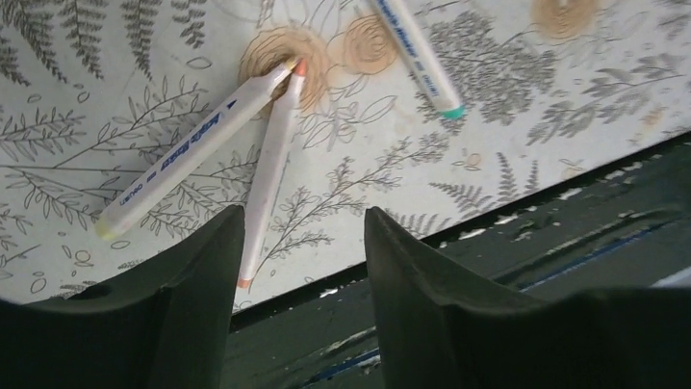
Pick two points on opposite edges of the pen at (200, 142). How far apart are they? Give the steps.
Physical size ~ 11.1 cm
Endpoints: (98, 235), (294, 58)
Apparent size = sqrt((294 - 98)**2 + (235 - 58)**2) = 264 px
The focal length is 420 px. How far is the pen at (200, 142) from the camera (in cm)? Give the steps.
Distance from the camera = focal length * physical size / apparent size = 420 * 11.1 / 264 = 17.7 cm
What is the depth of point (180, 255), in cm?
9.6
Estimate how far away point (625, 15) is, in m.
0.22
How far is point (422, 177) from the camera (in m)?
0.22
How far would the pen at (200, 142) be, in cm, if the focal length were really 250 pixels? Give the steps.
Distance from the camera = focal length * physical size / apparent size = 250 * 11.1 / 264 = 10.5 cm
